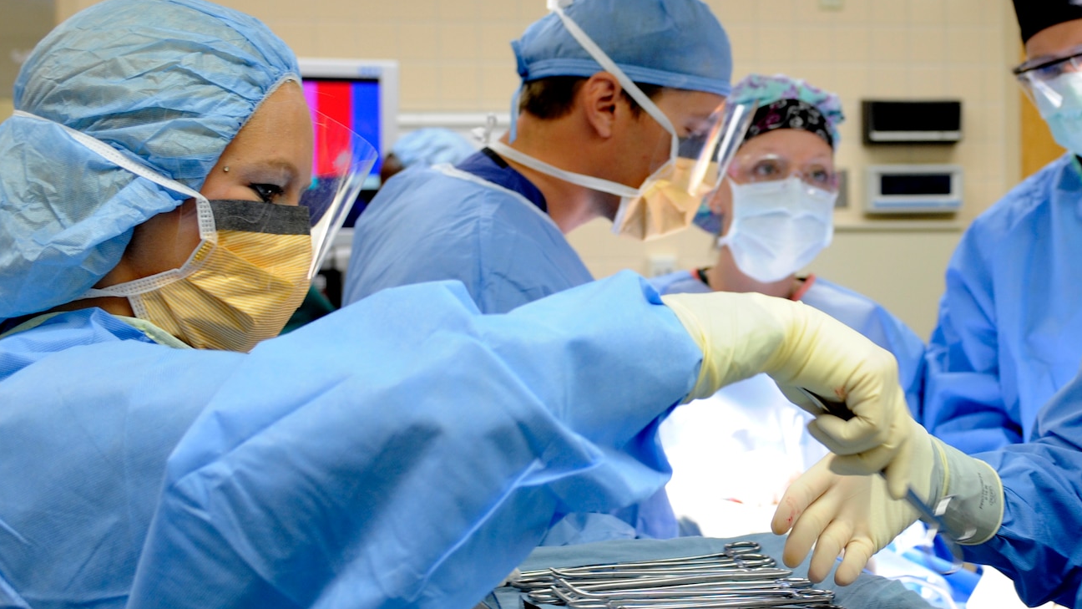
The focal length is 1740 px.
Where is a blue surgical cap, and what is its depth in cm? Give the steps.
Position in the image: (633, 38)
Endpoints: (513, 41), (731, 46)
Size in pixels = sqrt((731 - 513)**2 + (46 - 41)**2) = 218 px
Physical size ~ 25.7 cm
Depth = focal length * physical size / size in pixels = 1740 * 25.7 / 218 = 205.1 cm
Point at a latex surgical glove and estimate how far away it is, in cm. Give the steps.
Position in the image: (800, 367)
Endpoints: (666, 296), (907, 427)
Size in pixels = sqrt((907 - 666)**2 + (427 - 296)**2) = 274 px
Physical size ~ 19.4 cm
Depth = focal length * physical size / size in pixels = 1740 * 19.4 / 274 = 123.2 cm
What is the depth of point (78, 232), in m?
1.216
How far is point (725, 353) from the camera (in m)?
1.166
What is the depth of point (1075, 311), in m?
2.281
